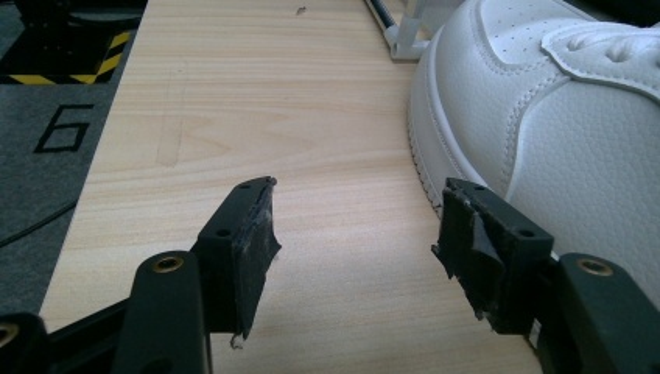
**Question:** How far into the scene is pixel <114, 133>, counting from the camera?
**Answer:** Roughly 163 mm.

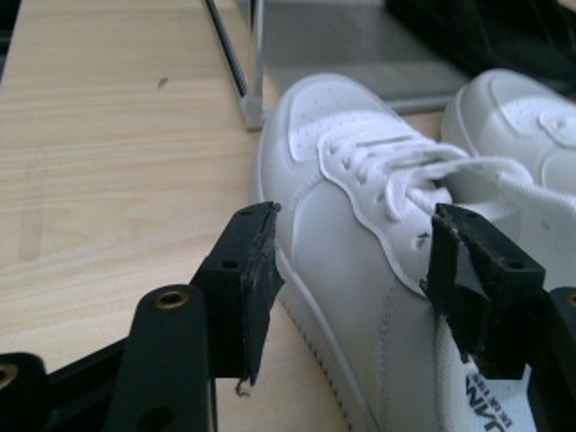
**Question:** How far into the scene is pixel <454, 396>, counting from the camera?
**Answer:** Roughly 100 mm.

